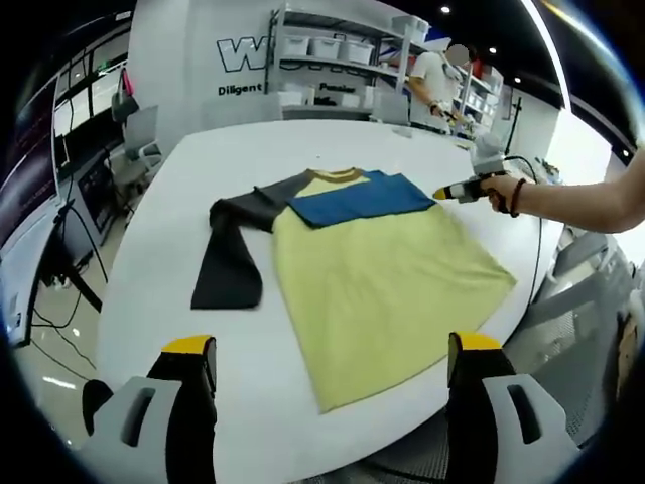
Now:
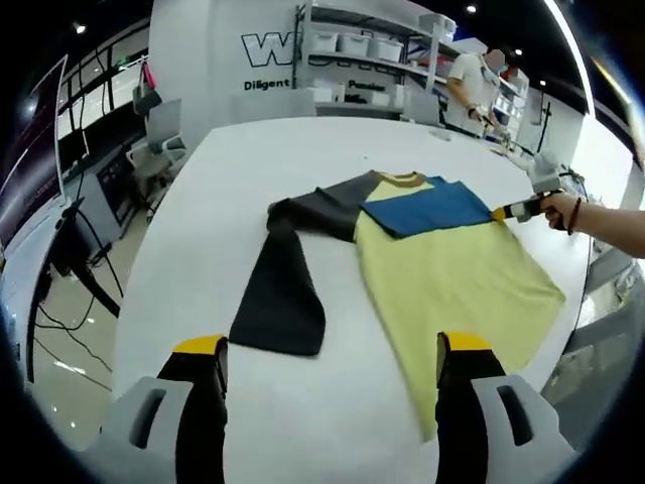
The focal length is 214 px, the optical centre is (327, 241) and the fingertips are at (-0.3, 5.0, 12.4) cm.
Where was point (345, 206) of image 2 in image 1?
[276, 202]
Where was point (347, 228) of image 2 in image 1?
[269, 221]
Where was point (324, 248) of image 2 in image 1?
[260, 237]
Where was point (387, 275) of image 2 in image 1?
[298, 262]
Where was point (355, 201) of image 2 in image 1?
[283, 197]
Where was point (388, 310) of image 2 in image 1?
[294, 295]
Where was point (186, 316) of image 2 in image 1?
[153, 305]
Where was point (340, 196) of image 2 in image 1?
[274, 194]
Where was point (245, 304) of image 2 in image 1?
[198, 288]
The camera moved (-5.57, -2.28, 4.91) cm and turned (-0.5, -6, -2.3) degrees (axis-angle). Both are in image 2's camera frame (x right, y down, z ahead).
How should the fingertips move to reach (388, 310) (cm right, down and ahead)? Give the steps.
Match in image 1: (294, 295)
Lens distortion: too large to triangulate
Depth ≈ 20.8 cm
Right of the camera ≈ 6.3 cm
Down from the camera ≈ 7.1 cm
Offset = (right, down, depth) − fingertips = (6.3, 7.1, 20.8) − (-0.3, 5.0, 12.4) = (6.6, 2.1, 8.4) cm
Between the fingers? no
